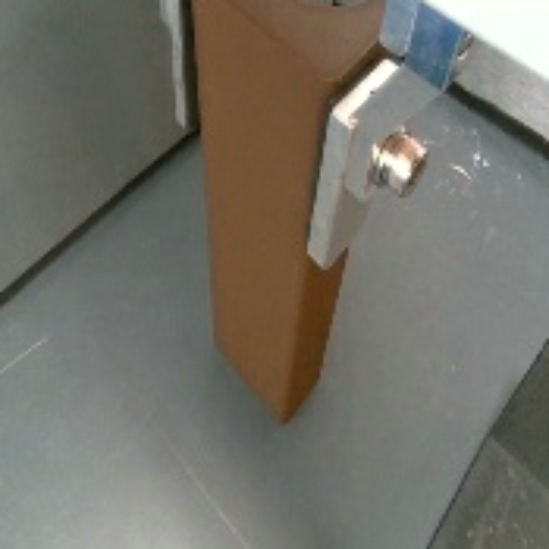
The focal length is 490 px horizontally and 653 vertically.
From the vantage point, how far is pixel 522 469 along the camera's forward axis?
22.0cm

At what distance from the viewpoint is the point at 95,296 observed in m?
0.254

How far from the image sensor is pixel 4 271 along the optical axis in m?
0.243

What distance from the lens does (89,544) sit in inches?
7.93

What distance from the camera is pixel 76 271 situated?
0.854 feet

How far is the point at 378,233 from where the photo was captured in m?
0.282

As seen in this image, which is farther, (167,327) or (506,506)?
(167,327)

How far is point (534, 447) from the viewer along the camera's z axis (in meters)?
0.218

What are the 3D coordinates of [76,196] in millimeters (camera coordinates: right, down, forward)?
(-109, -32, 262)

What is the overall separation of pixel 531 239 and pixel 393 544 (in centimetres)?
15.6

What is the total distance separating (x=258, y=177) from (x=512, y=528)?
0.156 m

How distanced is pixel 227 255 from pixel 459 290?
14.3 centimetres

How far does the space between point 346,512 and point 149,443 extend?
90 millimetres

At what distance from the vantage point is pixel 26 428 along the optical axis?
221 mm

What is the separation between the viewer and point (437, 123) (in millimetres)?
323

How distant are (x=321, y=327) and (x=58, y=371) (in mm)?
132

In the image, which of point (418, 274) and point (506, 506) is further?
point (418, 274)

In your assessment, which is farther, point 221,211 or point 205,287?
point 205,287

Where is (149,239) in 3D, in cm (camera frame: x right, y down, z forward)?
(-7.1, -1.5, 27.2)

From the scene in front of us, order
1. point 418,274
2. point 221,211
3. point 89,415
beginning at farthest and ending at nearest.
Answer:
point 418,274, point 89,415, point 221,211

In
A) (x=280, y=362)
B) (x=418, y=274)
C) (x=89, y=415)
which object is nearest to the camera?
(x=280, y=362)

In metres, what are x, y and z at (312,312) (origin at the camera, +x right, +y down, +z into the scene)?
(0.013, 0.010, 0.176)

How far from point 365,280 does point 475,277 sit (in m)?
0.059
